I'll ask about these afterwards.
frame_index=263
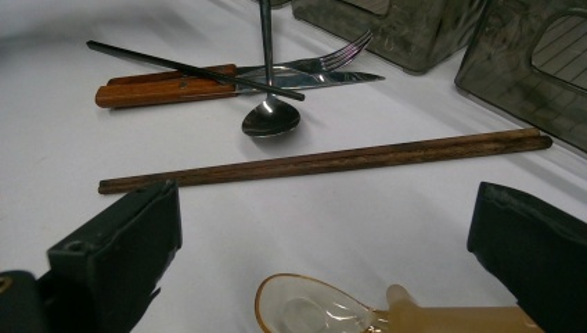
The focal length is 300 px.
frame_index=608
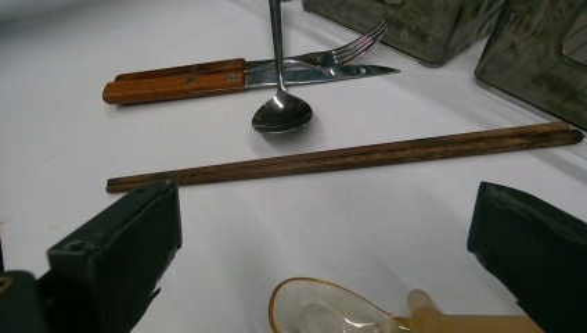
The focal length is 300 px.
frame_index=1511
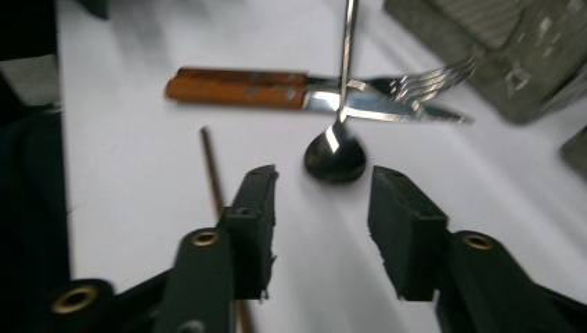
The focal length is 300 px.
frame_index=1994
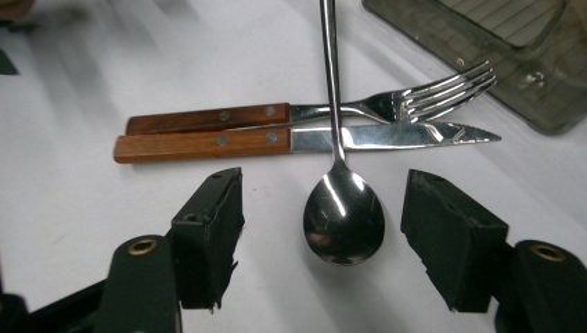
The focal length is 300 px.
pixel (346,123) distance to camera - 16.8 centimeters
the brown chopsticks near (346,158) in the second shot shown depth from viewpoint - 15.9 centimeters
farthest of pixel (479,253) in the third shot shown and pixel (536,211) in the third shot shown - Pixel (536,211) in the third shot shown
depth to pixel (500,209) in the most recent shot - 13.7 centimeters
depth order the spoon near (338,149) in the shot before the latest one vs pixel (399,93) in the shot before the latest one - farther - Pixel (399,93) in the shot before the latest one
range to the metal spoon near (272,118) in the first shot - 18.1 centimeters
